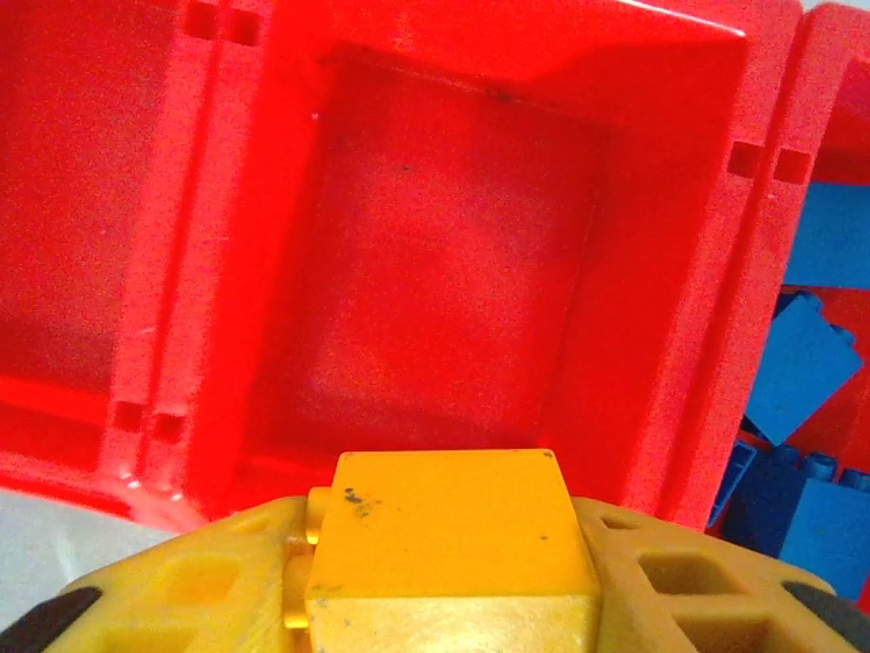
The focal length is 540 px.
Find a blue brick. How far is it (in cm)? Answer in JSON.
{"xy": [832, 241], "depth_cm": 16.4}
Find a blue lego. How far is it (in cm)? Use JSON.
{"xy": [810, 357], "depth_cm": 16.7}
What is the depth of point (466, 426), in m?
0.202
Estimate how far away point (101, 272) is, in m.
0.192
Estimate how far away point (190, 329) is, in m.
0.119
